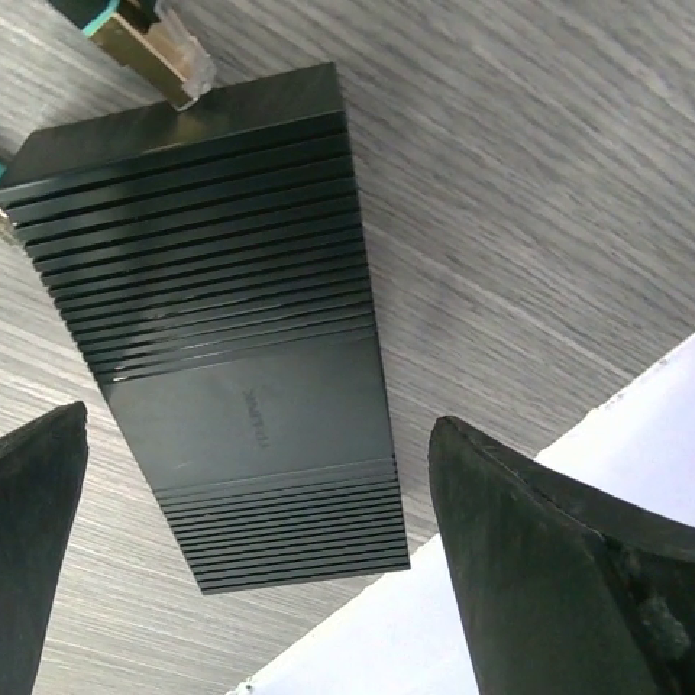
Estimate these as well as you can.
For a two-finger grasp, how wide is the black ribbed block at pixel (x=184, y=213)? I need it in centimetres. About 6.6 cm
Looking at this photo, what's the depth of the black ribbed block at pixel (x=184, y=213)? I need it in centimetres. About 12.3 cm
